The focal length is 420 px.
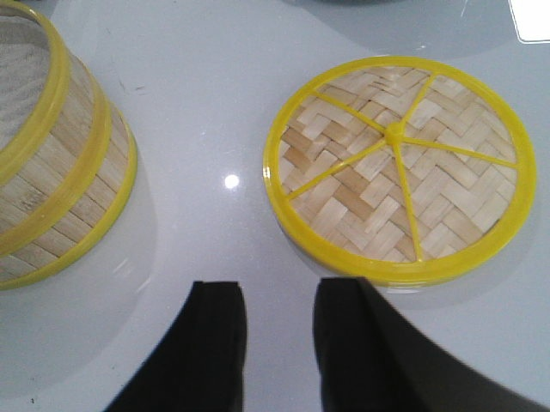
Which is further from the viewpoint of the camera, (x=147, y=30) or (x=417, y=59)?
(x=147, y=30)

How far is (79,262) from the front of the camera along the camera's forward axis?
0.37 meters

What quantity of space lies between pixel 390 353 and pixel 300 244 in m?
0.26

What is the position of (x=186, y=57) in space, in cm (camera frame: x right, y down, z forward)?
(-9.6, -15.5, 47.5)

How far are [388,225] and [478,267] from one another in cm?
7.8

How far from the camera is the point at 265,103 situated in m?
0.43

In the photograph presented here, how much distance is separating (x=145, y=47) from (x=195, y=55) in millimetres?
64

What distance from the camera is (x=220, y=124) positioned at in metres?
0.42

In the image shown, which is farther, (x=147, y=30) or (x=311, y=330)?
(x=147, y=30)

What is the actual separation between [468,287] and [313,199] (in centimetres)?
13.4

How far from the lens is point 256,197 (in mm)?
381

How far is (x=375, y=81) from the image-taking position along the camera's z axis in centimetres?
38.7

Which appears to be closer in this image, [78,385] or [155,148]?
[78,385]

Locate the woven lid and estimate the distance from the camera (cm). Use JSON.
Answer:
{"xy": [400, 167], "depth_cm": 33.1}

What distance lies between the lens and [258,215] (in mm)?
372

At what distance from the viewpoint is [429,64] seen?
39.7cm

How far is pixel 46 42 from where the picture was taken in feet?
1.12

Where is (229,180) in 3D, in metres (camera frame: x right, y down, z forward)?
(-0.039, -0.014, 0.393)
